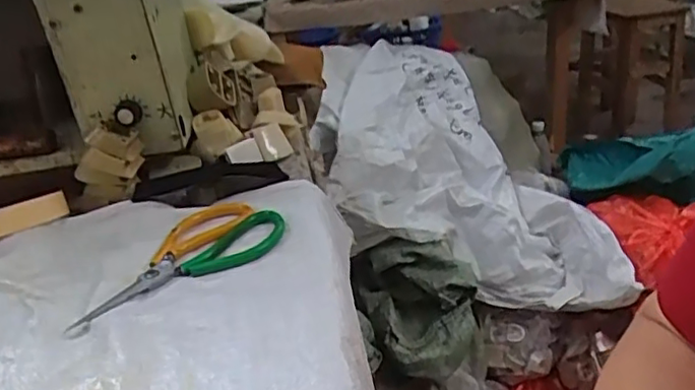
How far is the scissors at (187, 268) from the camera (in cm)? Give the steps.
Edge pixels: (67, 327), (284, 234)
Real size parallel to the image plane ~ 20.2 cm
Size in pixels = sqrt((284 - 67)**2 + (327 - 234)**2) = 236 px
Focal length ~ 620 px
Depth = focal length * real size / size in pixels = 620 * 20.2 / 236 = 53.1 cm
